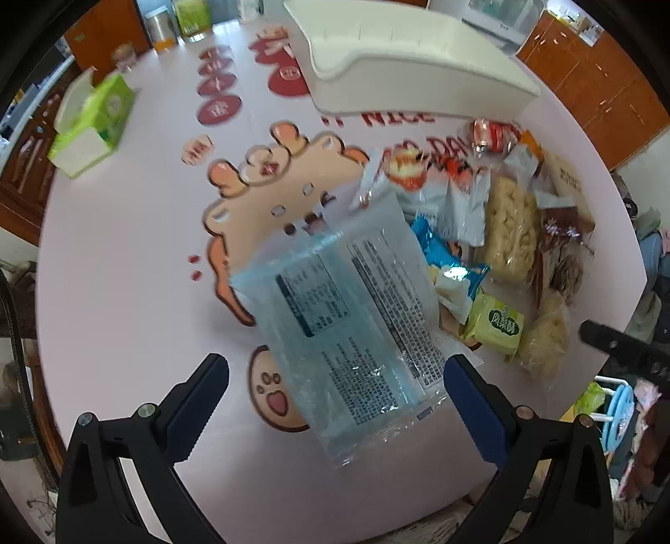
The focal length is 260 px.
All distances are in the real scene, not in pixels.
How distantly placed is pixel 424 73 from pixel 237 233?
230 millimetres

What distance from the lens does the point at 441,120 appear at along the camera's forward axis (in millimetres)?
247

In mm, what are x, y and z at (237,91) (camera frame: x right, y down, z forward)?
(-117, -233, 233)

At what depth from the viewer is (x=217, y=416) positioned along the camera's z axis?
0.530 ft

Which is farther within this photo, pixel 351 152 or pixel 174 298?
pixel 351 152

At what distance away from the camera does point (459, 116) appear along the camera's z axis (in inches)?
9.77

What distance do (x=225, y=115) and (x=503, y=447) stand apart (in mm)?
335

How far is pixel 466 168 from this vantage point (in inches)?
6.93

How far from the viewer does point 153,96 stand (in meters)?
0.228

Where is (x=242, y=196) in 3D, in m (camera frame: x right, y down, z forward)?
(-0.077, -0.074, 0.201)

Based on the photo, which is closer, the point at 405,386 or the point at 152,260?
the point at 405,386

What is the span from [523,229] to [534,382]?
0.153m

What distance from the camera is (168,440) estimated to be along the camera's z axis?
55mm

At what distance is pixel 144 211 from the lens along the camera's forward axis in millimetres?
190

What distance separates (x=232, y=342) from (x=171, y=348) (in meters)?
0.054

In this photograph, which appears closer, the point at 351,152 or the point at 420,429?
the point at 420,429

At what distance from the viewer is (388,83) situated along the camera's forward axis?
0.186 metres

